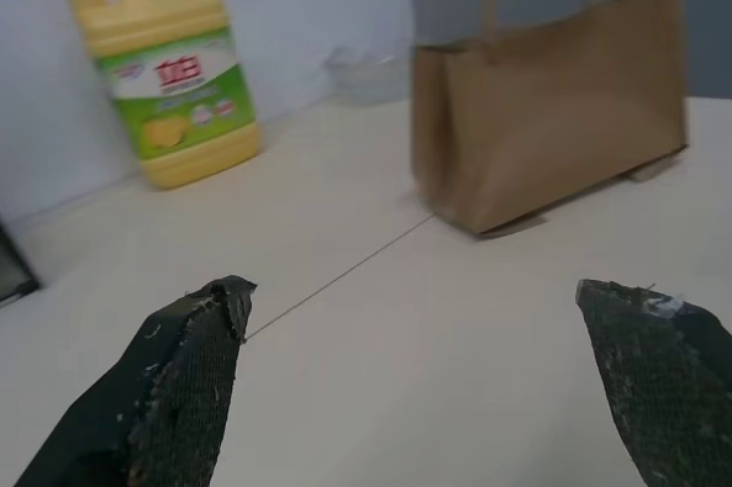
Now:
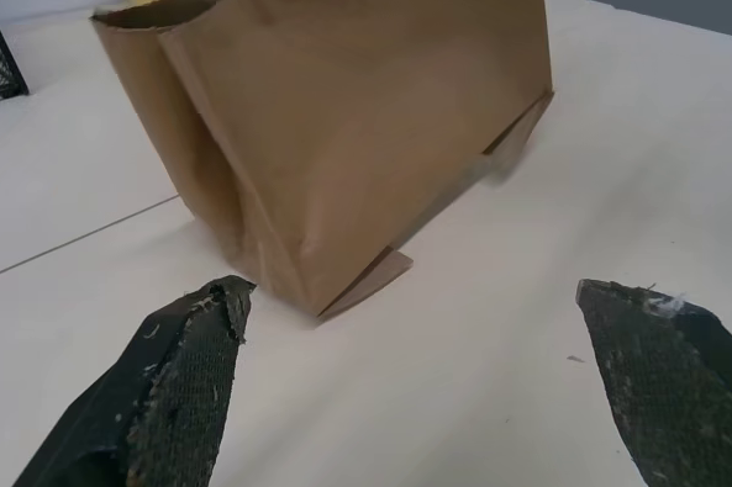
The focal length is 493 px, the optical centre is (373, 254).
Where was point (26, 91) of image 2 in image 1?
[41, 286]
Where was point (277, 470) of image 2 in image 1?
out of view
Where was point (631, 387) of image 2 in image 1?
on the gripper
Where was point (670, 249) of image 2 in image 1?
hidden
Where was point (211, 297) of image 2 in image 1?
on the gripper
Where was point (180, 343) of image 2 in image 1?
on the gripper
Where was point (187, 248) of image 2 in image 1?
hidden
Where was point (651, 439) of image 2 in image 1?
on the gripper
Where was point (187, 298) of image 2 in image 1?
on the gripper
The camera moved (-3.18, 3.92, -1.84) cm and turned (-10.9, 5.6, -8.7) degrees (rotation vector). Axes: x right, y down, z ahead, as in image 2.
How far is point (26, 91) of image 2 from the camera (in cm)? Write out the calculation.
Same point in image 1: (41, 286)
Lens distortion: small
Without the rotation = (41, 286) rotated by (10.9, -5.6, 8.7) degrees = (-34, 131)
Shift in x = -34 − 26 = -60 px
Pixels from centre = -34 − 373 = -407 px
Depth = (focal length × move right − pixels from centre × move ahead) ÷ shift = (493 × (-3.18) − (-407) × (-1.84)) ÷ (-60) = (-1567.74 − 748.88) ÷ (-60) = -2316.62 ÷ (-60) = 38.6 cm
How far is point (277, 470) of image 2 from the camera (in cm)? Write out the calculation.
Same point in image 1: out of view, so can't triangulate
Depth by eye ≈ 17.1 cm
